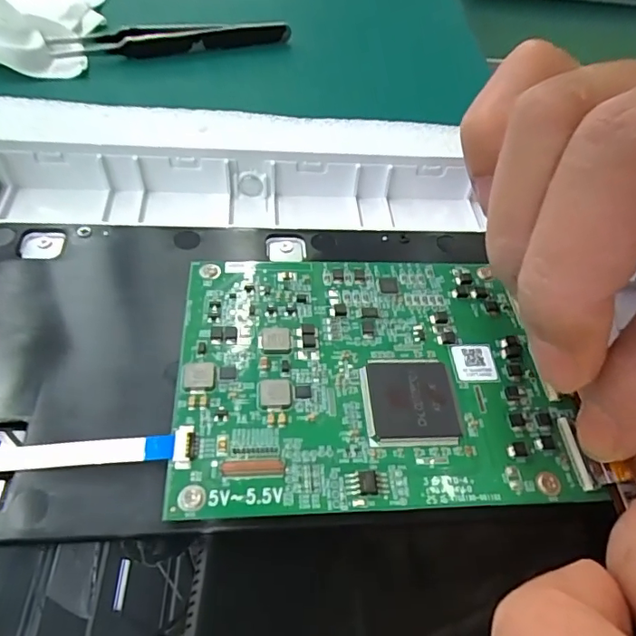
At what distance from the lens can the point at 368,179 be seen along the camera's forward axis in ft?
0.575

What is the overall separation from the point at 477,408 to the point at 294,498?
0.048 meters

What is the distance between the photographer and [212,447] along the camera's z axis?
0.362 ft

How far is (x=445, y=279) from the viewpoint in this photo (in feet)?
0.479

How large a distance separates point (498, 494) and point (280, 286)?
0.073 meters

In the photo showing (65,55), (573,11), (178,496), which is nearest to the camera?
(178,496)

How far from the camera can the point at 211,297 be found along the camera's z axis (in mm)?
135

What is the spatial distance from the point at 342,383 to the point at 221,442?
31 millimetres

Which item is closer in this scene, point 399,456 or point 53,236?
point 399,456

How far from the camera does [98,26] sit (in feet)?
0.886

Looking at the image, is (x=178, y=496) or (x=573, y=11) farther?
(x=573, y=11)

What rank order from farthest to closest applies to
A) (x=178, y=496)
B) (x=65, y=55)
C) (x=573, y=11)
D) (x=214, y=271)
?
(x=573, y=11), (x=65, y=55), (x=214, y=271), (x=178, y=496)

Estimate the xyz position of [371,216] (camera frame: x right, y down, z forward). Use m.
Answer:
(0.019, -0.036, 0.185)

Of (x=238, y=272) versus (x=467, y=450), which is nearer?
(x=467, y=450)

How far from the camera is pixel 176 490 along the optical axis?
0.104 metres

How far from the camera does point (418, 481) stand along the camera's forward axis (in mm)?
110

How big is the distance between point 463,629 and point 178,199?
15.0 centimetres

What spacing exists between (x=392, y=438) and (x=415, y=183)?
0.323ft

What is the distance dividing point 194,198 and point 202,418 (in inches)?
3.52

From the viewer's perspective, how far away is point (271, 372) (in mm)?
123

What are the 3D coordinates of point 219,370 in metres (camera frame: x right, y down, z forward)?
(-0.023, 0.012, 0.122)

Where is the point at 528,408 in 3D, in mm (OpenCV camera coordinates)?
(50, 22, 123)

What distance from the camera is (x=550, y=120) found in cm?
9.7
